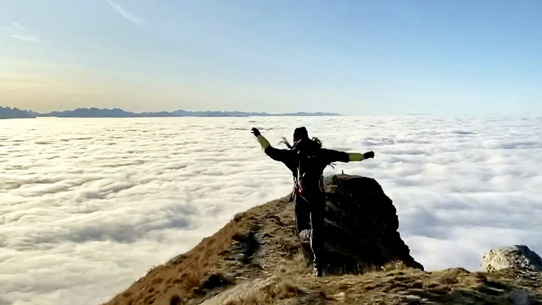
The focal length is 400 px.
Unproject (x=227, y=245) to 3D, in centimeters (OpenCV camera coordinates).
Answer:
(-170, 362, 1570)

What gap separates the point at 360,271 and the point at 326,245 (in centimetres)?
375

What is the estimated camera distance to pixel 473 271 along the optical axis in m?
6.93

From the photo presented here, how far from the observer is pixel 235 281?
41.1 ft

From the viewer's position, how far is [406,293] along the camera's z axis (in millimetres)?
5859

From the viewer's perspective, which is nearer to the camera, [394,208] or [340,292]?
[340,292]

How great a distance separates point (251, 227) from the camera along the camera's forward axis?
17156 mm

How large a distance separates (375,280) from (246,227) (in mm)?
11166

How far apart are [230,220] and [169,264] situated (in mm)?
3427

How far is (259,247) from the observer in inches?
605

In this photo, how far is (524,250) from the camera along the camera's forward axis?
33.2ft

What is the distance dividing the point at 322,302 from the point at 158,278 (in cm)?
1171

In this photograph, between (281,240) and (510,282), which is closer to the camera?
(510,282)

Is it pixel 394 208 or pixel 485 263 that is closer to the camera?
pixel 485 263

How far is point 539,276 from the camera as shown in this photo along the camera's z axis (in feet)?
22.3

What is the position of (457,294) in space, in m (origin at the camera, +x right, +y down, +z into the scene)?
(2.68, 2.03, 5.78)

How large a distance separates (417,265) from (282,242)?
24.8 ft

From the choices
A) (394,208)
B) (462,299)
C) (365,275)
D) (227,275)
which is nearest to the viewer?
(462,299)

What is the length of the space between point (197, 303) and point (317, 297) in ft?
20.9

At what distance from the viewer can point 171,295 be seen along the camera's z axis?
482 inches

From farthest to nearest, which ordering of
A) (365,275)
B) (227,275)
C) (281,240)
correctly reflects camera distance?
1. (281,240)
2. (227,275)
3. (365,275)

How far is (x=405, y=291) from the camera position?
5.90 meters

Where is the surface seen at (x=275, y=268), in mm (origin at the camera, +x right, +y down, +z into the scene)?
(140, 3791, 13172)
